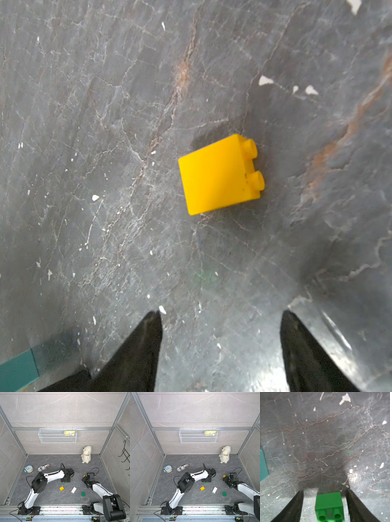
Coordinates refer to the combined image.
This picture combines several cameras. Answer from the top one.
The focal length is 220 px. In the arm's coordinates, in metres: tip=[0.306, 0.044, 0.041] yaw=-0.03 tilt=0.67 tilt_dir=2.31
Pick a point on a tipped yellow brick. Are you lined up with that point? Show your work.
Tipped yellow brick: pixel (219, 175)
Going straight down, the gripper lands at: (252, 292)
Offset right in the picture ≈ -0.012 m
Offset up in the picture ≈ 0.061 m
Picture right, in the arm's axes = (cos(yaw), sin(yaw)) = (cos(-0.03), sin(-0.03)) = (1.000, -0.030)
Picture up, in the arm's axes = (-sin(yaw), cos(yaw)) = (0.030, 1.000)
Move = offset right · picture right + offset up · picture up = -0.012 · (1.000, -0.030) + 0.061 · (0.030, 1.000) = (-0.010, 0.061) m
Target = tip + move = (0.306, 0.044) + (-0.010, 0.061) = (0.296, 0.105) m
Distance to move = √((-0.010)² + 0.061²) = 0.062 m
Lined up (within 0.02 m)? 0.062 ≥ 0.02, so no
